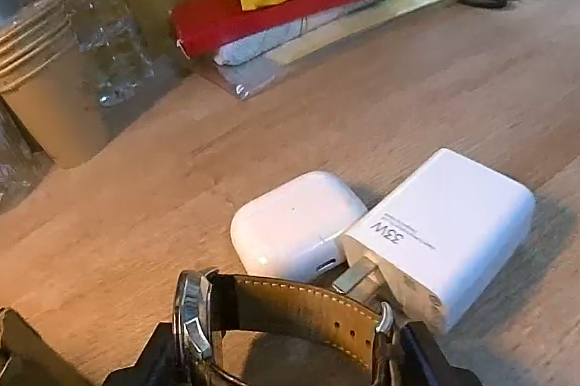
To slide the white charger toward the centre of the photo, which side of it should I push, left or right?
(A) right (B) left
A
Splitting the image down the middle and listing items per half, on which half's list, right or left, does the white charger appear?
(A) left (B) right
B
